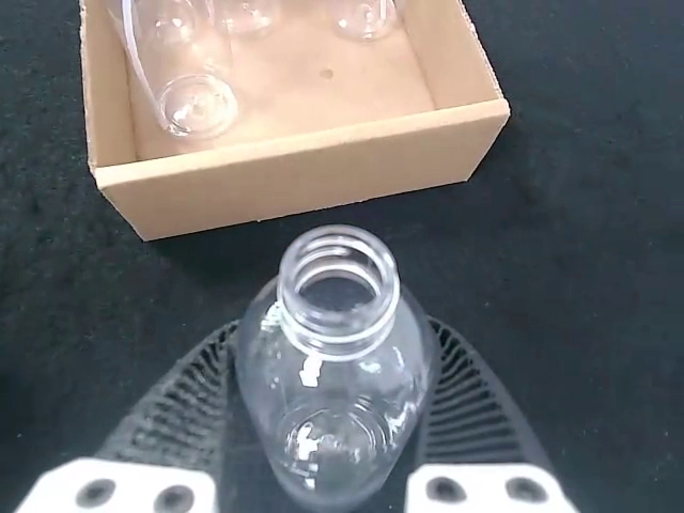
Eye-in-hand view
How far away from the viewer does the surface at (45, 64) sit? Roughly is fine. 0.23 meters.
How far away from the viewer does the surface at (465, 319) sit? Roughly is fine. 0.20 meters.
How far away from the viewer does the surface at (666, 436) sit? Roughly is fine. 0.19 meters.
How far away from the viewer does the surface at (141, 37) sit? Roughly is fine. 0.23 meters.
How far away from the viewer does the surface at (65, 124) sit? Roughly is fine. 0.22 meters.
How far away from the viewer does the surface at (222, 131) sit? Roughly is fine. 0.22 meters.
